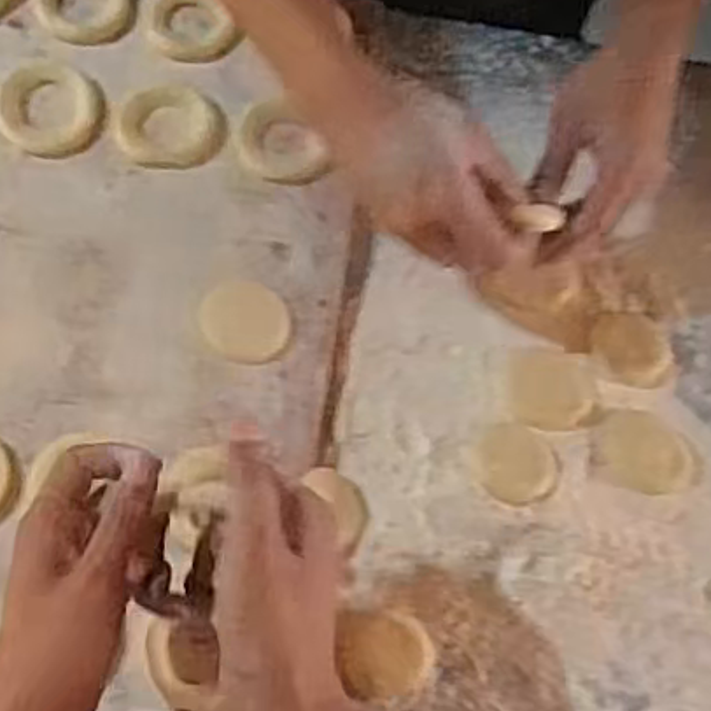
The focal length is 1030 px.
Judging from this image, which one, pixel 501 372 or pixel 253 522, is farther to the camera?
pixel 501 372

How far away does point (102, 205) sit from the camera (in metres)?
0.682

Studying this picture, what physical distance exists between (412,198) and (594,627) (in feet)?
0.939

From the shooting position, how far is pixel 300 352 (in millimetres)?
662

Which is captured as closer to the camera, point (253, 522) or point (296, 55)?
point (253, 522)

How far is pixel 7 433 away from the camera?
2.040 feet

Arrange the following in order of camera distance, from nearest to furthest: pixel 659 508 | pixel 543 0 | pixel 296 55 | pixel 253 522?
1. pixel 253 522
2. pixel 296 55
3. pixel 659 508
4. pixel 543 0

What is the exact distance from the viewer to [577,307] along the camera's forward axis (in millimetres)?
708

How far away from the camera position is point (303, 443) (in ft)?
2.137

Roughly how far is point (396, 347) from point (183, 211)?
6.68 inches

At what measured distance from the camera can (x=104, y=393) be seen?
2.107ft

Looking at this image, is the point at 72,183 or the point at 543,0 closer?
the point at 72,183

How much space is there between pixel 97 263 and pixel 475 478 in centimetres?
28.0

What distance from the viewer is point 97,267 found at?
2.201 feet

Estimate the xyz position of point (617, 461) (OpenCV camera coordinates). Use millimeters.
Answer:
(163, 66, 675)

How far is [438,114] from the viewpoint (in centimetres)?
58.8

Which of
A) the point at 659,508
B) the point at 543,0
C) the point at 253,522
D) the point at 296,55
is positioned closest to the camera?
the point at 253,522

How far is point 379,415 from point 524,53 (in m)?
0.303

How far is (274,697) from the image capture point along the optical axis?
1.461 feet

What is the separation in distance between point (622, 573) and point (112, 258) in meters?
0.378

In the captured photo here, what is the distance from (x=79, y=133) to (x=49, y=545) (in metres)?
0.327

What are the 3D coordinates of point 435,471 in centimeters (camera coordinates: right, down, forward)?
(4.8, 7.1, 65.0)

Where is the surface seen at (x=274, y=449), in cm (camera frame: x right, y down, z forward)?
(-5.1, 5.8, 64.3)
